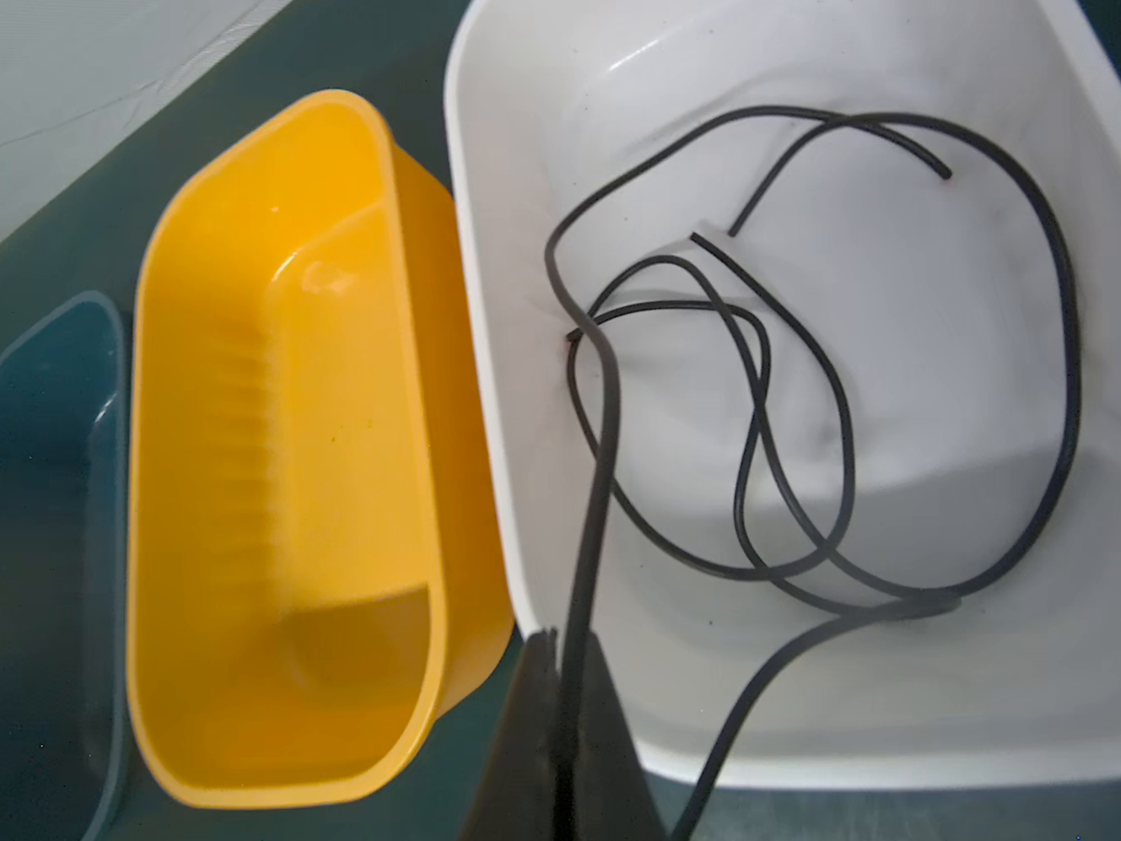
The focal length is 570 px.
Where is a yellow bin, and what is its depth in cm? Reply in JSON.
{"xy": [318, 583], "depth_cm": 27.3}
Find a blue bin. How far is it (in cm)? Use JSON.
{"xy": [31, 713], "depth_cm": 31.5}
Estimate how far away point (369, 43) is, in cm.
34.0
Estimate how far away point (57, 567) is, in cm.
34.6
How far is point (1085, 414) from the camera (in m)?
0.149
